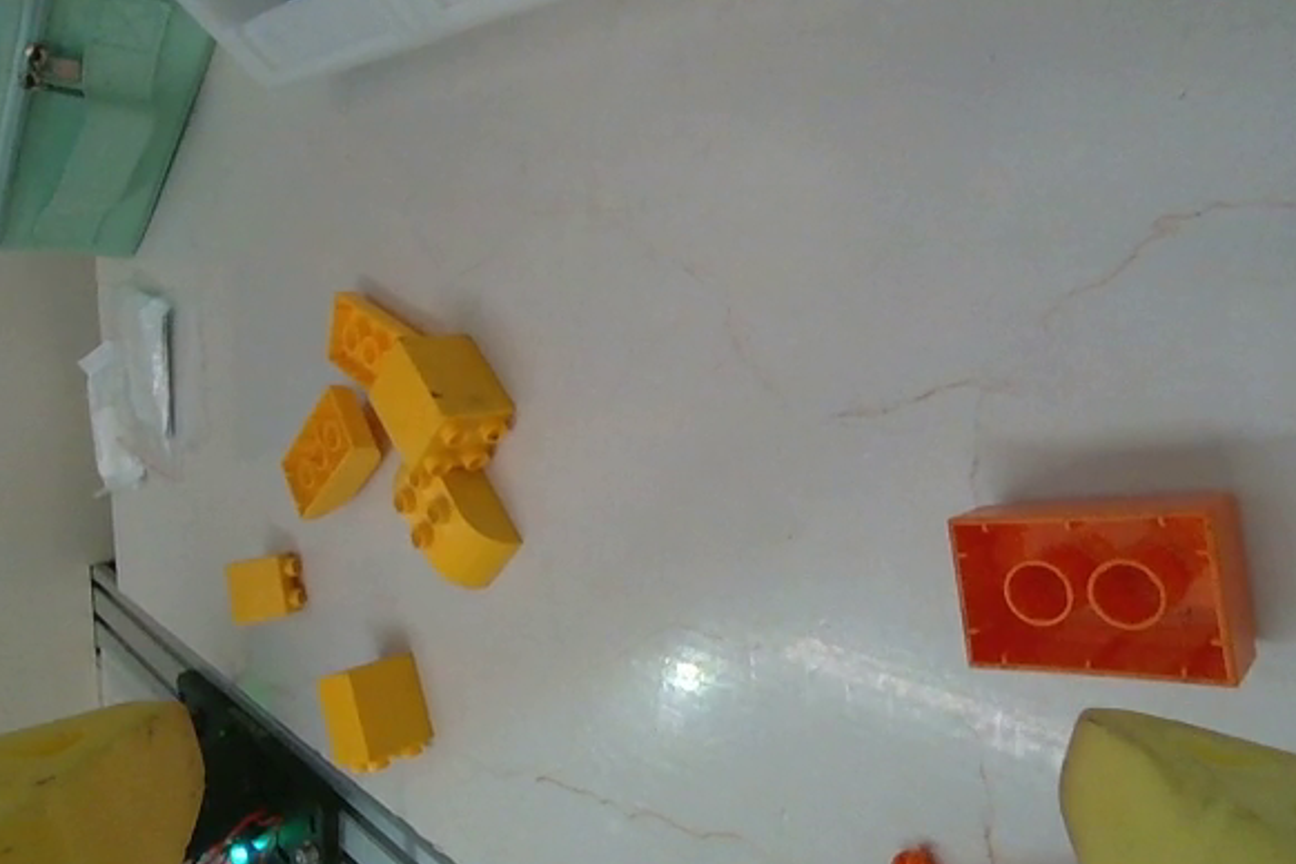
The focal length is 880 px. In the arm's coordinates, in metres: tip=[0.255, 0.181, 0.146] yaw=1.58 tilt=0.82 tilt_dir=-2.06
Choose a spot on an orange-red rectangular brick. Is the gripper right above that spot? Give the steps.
Orange-red rectangular brick: pixel (1103, 593)
Where the gripper would land: (1020, 558)
Gap right in the picture ≈ 0.016 m
Gap up in the picture ≈ -0.004 m
Picture right, in the arm's axes = (cos(yaw), sin(yaw)) = (cos(1.58), sin(1.58)) = (-0.009, 1.000)
Picture up, in the arm's axes = (-sin(yaw), cos(yaw)) = (-1.000, -0.009)
Move = gap right × picture right + gap up × picture up = 0.016 × (-0.009, 1.000) + (-0.004) × (-1.000, -0.009) = (0.004, 0.016) m
Target = tip + move = (0.255, 0.181) + (0.004, 0.016) = (0.259, 0.197) m
Length of the move = √(0.004² + 0.016²) = 0.016 m
Lined up (within 0.02 m)? 0.016 < 0.02, so yes
